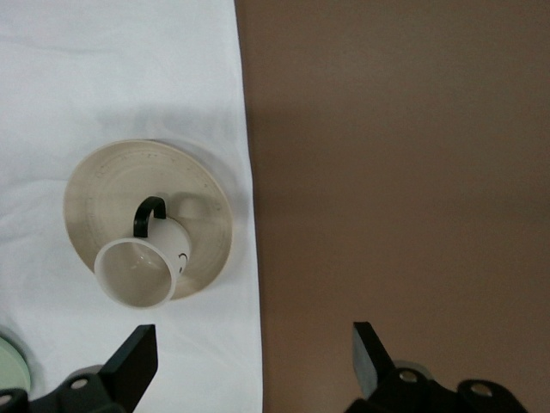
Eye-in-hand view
Prompt: Give the pixel coordinates of the plate. Not visible? Then just say 'n/a'.
Response: column 103, row 181

Prompt: Where in the image do you see the mug, and how far from the camera (in cm)? Not visible? Then just say 'n/a'.
Response: column 137, row 271, 46.6 cm

